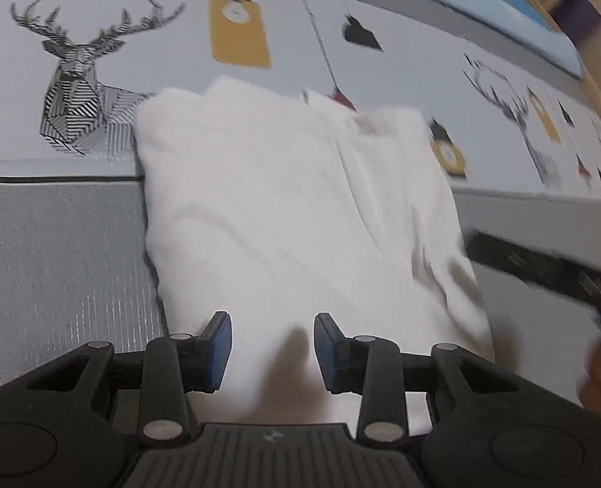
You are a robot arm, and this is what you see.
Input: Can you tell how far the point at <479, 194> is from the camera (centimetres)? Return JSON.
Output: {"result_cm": 39}
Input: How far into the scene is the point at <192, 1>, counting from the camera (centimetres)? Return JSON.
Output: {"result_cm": 32}
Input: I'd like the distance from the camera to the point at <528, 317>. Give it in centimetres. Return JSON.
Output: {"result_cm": 36}
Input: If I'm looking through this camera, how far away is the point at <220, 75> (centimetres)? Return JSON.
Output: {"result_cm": 30}
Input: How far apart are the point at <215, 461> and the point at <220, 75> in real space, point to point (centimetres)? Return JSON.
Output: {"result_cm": 31}
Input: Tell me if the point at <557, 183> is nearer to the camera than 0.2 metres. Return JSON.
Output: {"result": false}
